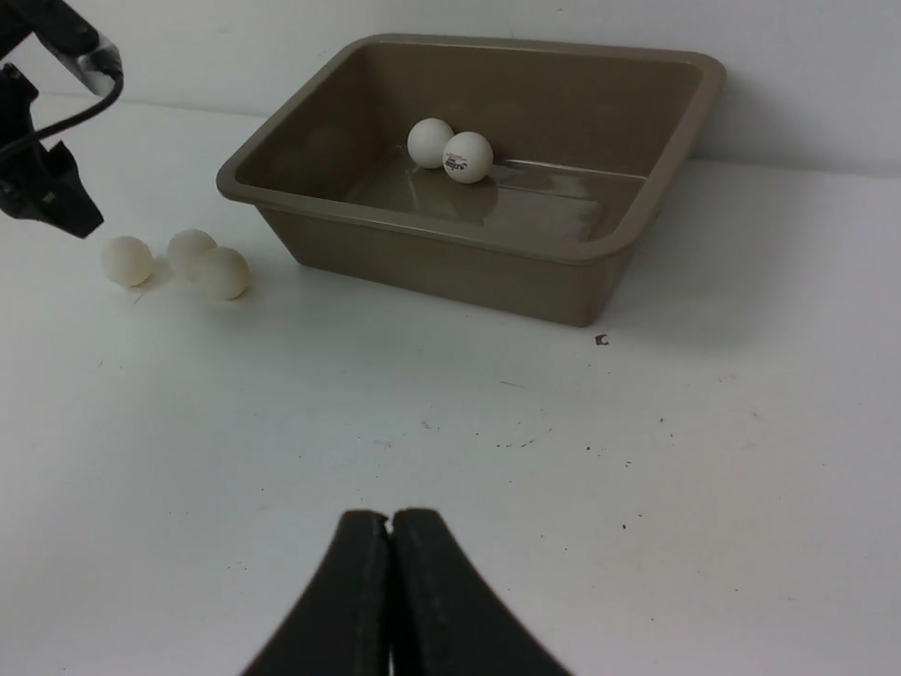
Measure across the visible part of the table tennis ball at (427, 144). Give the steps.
True span ~ 3.9 cm
Endpoints: (419, 165), (437, 119)
Apparent span = sqrt((437 - 419)**2 + (165 - 119)**2) = 49 px
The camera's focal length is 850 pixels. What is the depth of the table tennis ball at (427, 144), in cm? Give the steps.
Distance = focal length * true span / apparent span = 850 * 3.9 / 49 = 67.7 cm
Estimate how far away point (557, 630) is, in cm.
42.1
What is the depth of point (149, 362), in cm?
62.7
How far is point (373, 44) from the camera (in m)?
0.71
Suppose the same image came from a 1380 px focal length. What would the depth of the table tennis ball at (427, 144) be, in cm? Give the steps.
Distance = focal length * true span / apparent span = 1380 * 3.9 / 49 = 109.8 cm
